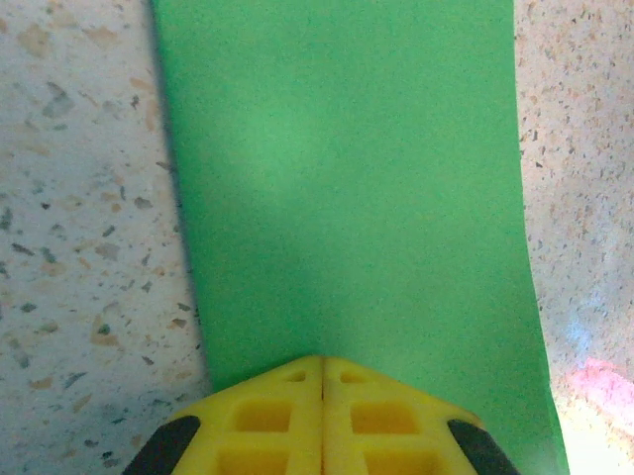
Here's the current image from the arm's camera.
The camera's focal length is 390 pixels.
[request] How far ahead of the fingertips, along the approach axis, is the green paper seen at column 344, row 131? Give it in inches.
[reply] 0.8
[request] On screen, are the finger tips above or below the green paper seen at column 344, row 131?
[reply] Below.
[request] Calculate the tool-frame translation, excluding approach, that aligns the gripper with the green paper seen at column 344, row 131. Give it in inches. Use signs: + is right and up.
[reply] (0.2, 2.2)
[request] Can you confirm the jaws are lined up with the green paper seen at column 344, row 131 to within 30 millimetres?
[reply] No.
